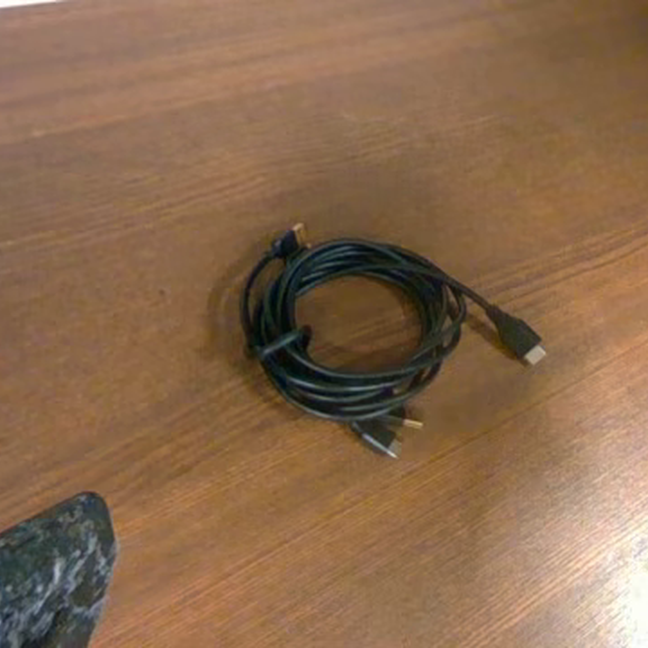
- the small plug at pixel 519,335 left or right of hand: right
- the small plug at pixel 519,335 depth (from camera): 16.5 in
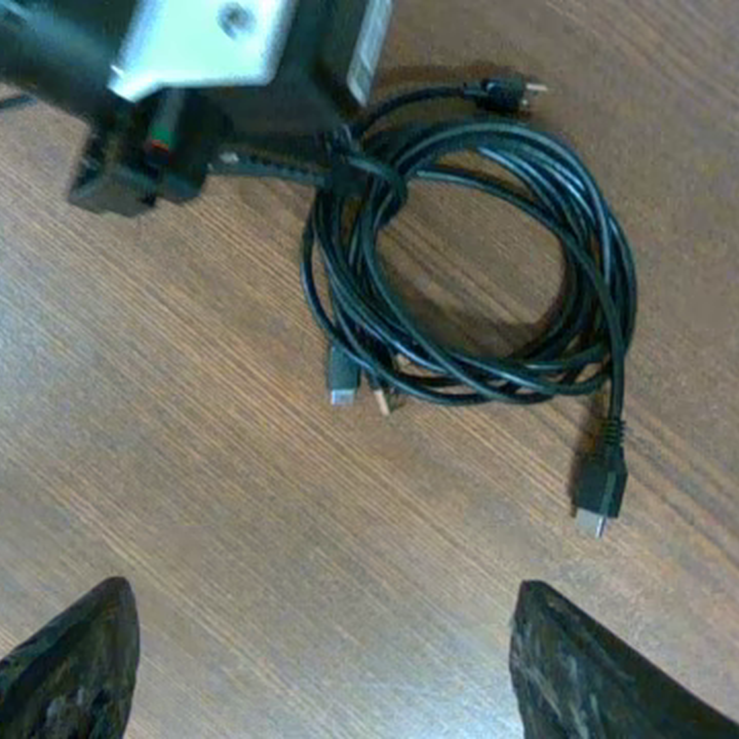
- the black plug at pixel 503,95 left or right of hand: right
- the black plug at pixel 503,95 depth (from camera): 12.6 in
